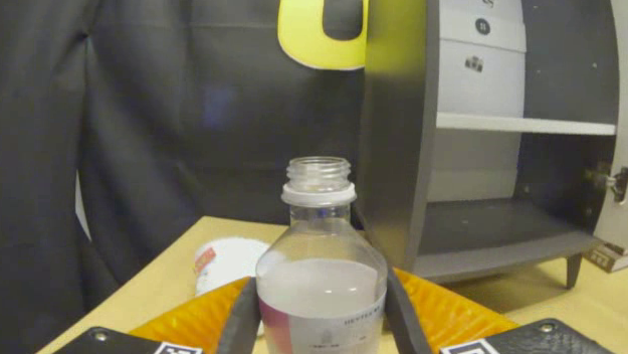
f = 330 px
Tell me how far into the scene the spot at pixel (106,50) sits, measured from the camera. 70.4 centimeters
From the camera, how far is the spot at pixel (563,21)? 44.5 centimeters
depth of the spot at pixel (61,173) 67.6 centimeters
What's the z-distance of the spot at pixel (567,119) from the camera? 49.9 centimeters
Distance from camera to the spot at pixel (285,143): does it exceed 120 centimeters? no
How far is the spot at pixel (167,257) to the spot at pixel (567,119)? 90.1 centimeters
Tell me if the spot at pixel (458,35) is beyond 40 centimeters from the camera. yes
